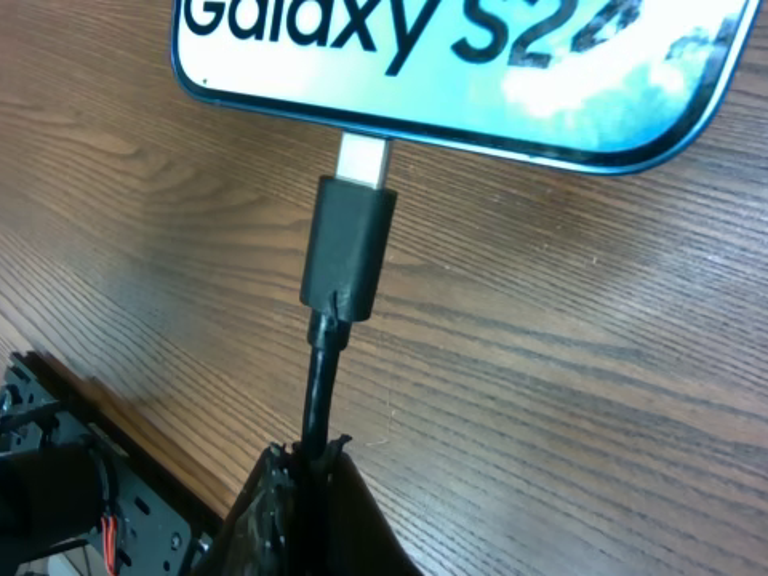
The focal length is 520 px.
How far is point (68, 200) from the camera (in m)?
0.450
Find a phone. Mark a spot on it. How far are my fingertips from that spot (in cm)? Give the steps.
Where the fingertips would meet: pixel (319, 476), depth ≈ 9.5 cm
Phone: pixel (575, 85), depth ≈ 5.7 cm
Forward = object depth - fingertip depth = 5.7 - 9.5 = -3.8 cm
Right of the fingertips ≈ 2.8 cm
Down from the fingertips ≈ -5.7 cm
Total distance = √(forward² + right² + down²) = √((-3.8)² + 2.8² + (-5.7)²) = 7.4 cm
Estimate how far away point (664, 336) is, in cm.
21.9
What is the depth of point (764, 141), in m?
0.206
